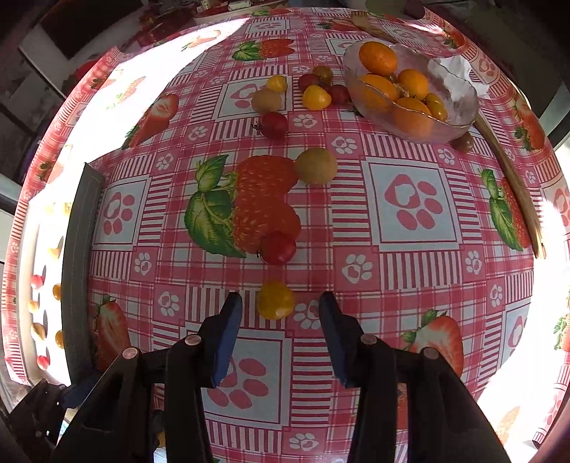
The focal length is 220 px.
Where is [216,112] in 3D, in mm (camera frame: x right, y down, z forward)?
(-62, -128, 181)

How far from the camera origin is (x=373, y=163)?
0.146 meters

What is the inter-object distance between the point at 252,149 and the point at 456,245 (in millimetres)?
173

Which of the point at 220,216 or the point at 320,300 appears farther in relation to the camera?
the point at 220,216

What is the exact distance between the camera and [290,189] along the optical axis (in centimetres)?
14.9

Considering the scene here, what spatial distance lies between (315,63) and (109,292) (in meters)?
0.318

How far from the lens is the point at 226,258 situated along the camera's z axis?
141mm

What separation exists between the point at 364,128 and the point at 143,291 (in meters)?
0.220

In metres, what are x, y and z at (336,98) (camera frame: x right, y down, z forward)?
(0.048, -0.123, 0.154)

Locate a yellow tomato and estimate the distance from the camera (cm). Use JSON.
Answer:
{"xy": [275, 300], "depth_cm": 11.5}

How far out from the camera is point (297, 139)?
0.159 meters

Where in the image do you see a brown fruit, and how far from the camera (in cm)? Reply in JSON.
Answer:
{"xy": [316, 166], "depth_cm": 12.9}

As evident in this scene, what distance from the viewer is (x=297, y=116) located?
0.546ft

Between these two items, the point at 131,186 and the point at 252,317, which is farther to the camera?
the point at 131,186

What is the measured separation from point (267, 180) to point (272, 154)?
0.077ft

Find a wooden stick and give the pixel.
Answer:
[520,188]

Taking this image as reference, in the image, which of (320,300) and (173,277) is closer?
(320,300)

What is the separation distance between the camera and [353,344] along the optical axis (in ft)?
0.245

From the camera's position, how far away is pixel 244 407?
0.114 m

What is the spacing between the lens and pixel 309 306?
5.00 inches
